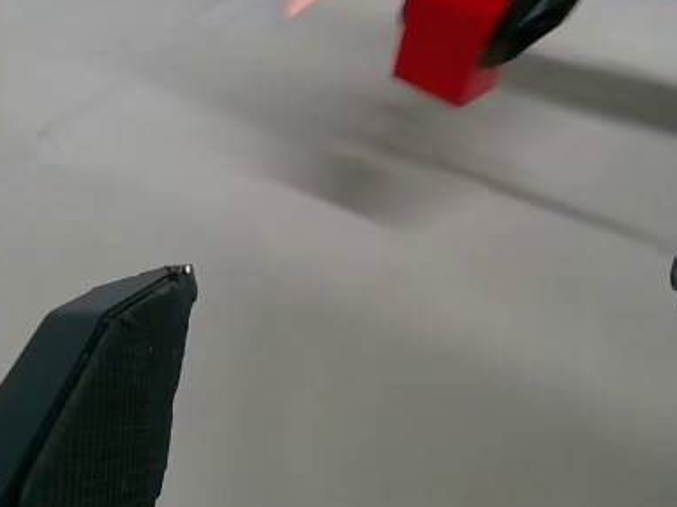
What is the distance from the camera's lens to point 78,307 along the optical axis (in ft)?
0.26

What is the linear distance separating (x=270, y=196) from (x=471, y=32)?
11.2 cm

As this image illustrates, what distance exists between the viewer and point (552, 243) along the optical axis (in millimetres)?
281

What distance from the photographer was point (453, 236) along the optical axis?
282mm

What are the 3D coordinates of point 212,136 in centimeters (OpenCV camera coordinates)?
(-6.1, -5.7, 34.3)

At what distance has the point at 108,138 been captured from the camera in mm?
348

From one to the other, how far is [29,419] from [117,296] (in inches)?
0.88

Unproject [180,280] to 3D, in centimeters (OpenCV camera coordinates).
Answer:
(-2.2, 0.4, 9.9)

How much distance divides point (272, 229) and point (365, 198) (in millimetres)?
44

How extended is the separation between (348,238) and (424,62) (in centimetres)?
7.4

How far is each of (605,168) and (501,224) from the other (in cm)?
7.5

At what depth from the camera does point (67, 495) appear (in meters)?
0.07

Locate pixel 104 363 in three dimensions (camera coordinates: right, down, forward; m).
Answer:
(-0.024, 0.011, 0.073)

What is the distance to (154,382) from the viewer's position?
0.285 ft

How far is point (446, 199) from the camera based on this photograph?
0.989 ft

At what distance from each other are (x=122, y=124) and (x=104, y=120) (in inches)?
0.47

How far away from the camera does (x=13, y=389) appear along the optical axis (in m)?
0.07

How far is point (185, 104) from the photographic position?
0.37 meters
